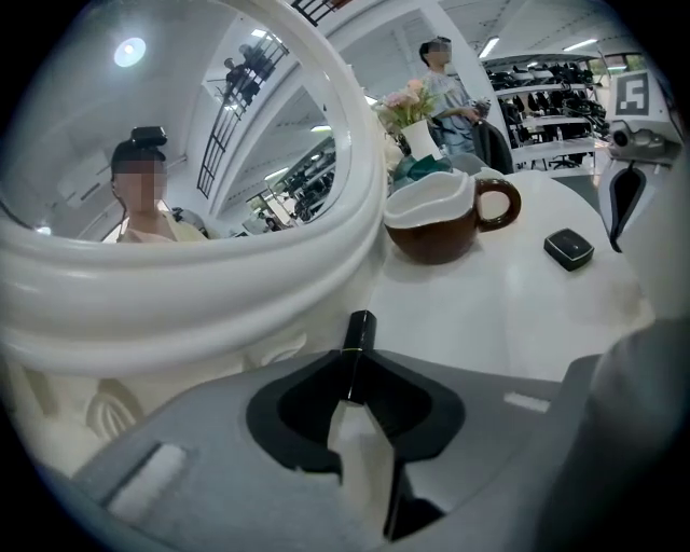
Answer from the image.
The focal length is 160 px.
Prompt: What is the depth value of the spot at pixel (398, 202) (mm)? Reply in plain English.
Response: The spot at pixel (398, 202) lies at roughly 175 mm from the camera.

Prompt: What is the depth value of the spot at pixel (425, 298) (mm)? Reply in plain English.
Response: The spot at pixel (425, 298) lies at roughly 141 mm from the camera.

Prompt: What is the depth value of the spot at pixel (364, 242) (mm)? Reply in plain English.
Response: The spot at pixel (364, 242) lies at roughly 148 mm from the camera.

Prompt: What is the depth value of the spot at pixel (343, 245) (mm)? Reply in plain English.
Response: The spot at pixel (343, 245) lies at roughly 122 mm from the camera.

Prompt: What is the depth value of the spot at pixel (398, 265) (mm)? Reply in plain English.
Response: The spot at pixel (398, 265) lies at roughly 191 mm from the camera.

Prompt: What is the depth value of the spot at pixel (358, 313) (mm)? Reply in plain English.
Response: The spot at pixel (358, 313) lies at roughly 137 mm from the camera.

